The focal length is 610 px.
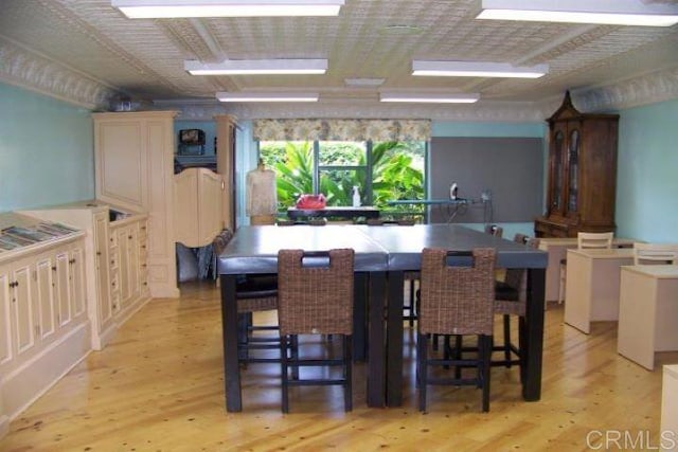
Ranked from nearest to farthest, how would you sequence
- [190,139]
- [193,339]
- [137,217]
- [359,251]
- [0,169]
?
1. [359,251]
2. [0,169]
3. [193,339]
4. [137,217]
5. [190,139]

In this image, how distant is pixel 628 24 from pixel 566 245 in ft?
10.3

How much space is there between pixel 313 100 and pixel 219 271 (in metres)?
4.63

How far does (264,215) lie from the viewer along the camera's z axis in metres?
8.52

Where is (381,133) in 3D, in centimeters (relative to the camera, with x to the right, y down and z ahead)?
(66, -142, 939)

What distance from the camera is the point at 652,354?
4633 millimetres

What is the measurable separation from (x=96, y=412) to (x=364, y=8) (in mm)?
3165

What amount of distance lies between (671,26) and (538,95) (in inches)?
157

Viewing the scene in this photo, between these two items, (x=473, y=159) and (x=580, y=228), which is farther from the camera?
(x=473, y=159)

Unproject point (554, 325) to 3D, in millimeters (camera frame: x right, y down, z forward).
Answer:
(2141, 989, 6043)

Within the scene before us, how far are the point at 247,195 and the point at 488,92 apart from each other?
11.8 feet

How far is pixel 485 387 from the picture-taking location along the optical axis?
3.88 meters

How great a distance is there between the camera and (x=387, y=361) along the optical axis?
3.96 m

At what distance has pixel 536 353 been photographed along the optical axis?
4.00 m

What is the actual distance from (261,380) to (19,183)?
2.62 metres

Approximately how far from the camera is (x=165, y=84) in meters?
7.11

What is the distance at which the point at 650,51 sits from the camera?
531 centimetres

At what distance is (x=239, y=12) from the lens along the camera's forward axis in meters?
3.65

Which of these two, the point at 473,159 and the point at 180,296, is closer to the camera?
the point at 180,296

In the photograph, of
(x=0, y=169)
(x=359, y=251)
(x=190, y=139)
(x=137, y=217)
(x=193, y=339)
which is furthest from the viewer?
(x=190, y=139)

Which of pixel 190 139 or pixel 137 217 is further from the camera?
pixel 190 139

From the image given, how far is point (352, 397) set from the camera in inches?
159

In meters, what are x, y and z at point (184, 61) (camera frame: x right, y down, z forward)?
(-1.44, -1.53, 5.68)
